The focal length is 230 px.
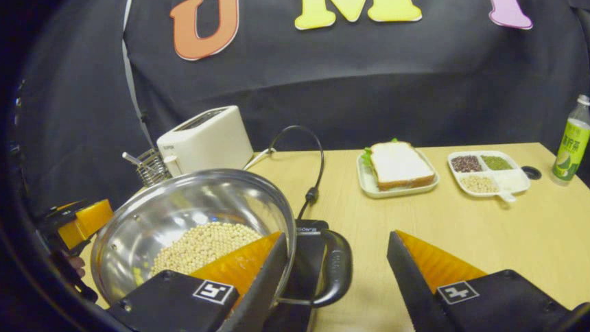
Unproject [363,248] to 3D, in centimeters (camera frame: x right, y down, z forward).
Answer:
(9.1, 13.3, 27.6)

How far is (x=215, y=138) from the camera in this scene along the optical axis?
425mm

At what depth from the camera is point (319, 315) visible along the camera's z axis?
199 mm

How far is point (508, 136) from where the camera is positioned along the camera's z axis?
45.3 centimetres

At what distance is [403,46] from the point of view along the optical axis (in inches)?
17.88

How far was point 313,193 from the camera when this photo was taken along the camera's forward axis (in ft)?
1.262

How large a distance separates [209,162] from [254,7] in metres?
0.537

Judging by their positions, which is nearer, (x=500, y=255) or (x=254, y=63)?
(x=500, y=255)

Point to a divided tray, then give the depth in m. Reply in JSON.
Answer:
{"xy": [488, 169], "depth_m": 0.303}

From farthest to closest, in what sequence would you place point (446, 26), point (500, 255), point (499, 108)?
point (499, 108) > point (446, 26) > point (500, 255)

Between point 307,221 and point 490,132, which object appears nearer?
point 307,221

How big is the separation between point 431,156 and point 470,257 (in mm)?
292

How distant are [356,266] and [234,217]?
172 mm

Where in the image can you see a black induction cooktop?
[305,245]

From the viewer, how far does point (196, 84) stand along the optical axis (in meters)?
0.636

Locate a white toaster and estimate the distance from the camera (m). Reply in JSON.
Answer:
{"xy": [206, 139], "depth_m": 0.398}

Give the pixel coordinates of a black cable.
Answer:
(312, 195)

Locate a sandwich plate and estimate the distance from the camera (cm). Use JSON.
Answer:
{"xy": [400, 167], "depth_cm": 36.8}

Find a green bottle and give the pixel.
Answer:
(571, 139)

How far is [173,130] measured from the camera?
0.408 meters

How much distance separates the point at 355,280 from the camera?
0.234 meters

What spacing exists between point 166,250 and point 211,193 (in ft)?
0.375

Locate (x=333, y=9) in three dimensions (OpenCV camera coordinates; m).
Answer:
(0.085, -0.503, 0.469)
